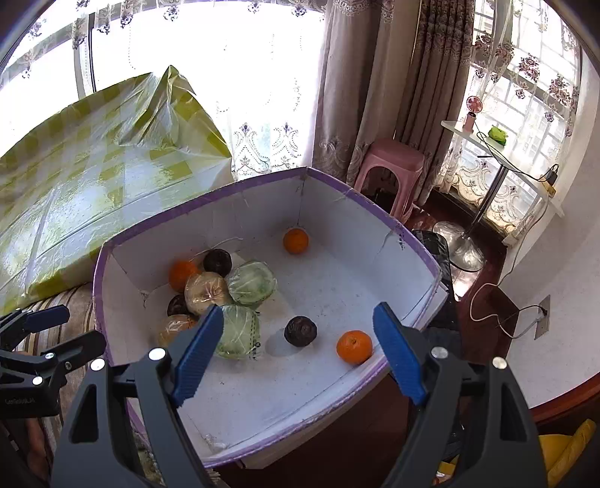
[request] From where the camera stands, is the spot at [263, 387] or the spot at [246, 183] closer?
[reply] The spot at [263, 387]
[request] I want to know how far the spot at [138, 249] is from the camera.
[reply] 23.3 centimeters
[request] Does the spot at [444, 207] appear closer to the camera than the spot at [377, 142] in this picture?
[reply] No
